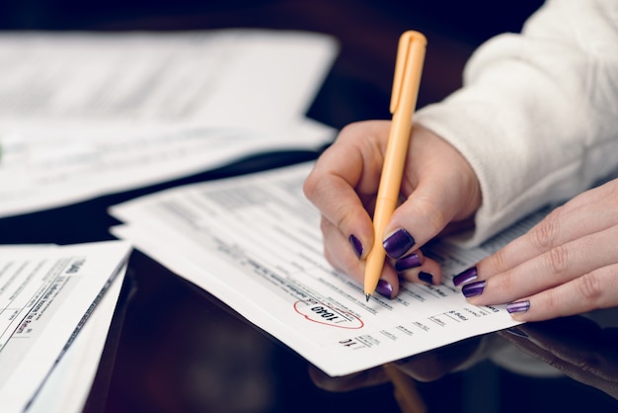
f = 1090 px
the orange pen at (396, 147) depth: 56.9 cm
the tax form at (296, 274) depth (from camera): 58.1 cm
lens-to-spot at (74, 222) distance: 66.0 cm
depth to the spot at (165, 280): 57.9 cm
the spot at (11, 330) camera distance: 52.6 cm
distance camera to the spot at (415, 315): 53.4 cm
